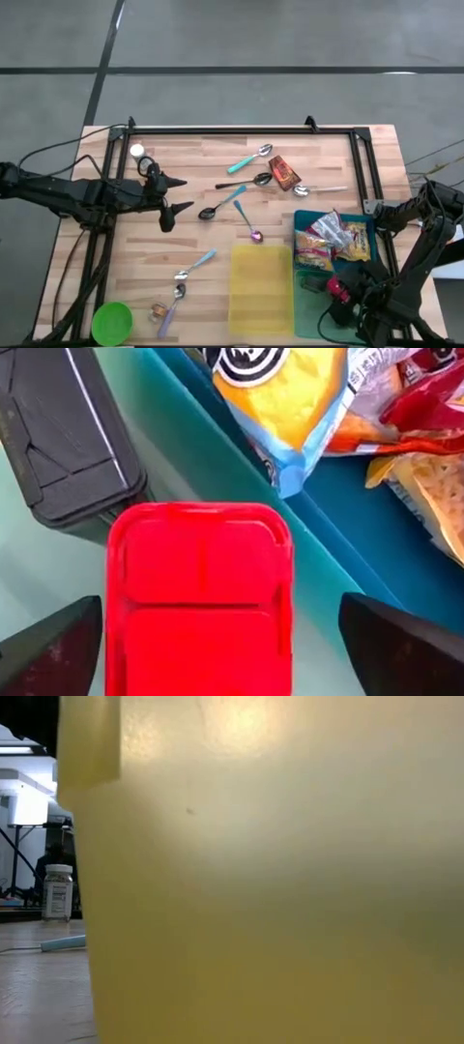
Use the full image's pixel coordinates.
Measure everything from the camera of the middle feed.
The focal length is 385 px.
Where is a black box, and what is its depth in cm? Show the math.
Location: (55, 436)
Edge pixels: (3, 444), (112, 399)
Apparent size = sqrt((112 - 3)**2 + (444 - 399)**2) = 118 px
True size ~ 3.1 cm
Depth = focal length * true size / apparent size = 385 * 3.1 / 118 = 10.1 cm
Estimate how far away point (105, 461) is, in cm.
10.0
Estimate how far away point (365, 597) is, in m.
0.109
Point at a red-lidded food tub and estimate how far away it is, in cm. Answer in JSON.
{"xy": [199, 629], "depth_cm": 9.8}
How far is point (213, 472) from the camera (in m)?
0.183
